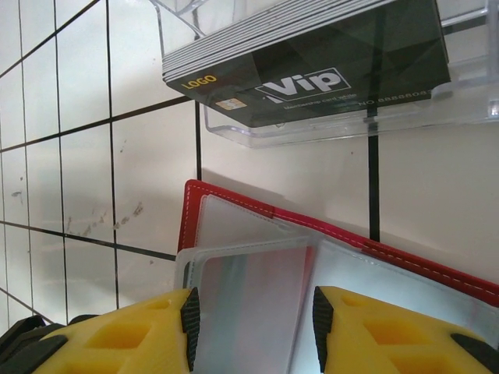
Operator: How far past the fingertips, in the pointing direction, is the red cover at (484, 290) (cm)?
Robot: Approximately 0.5 cm.
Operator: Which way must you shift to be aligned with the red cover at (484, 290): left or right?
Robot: Hmm, right.
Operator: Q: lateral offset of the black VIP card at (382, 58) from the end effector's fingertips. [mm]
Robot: Should be 34 mm to the right.
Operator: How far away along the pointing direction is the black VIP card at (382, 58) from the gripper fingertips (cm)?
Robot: The black VIP card at (382, 58): 2.3 cm.
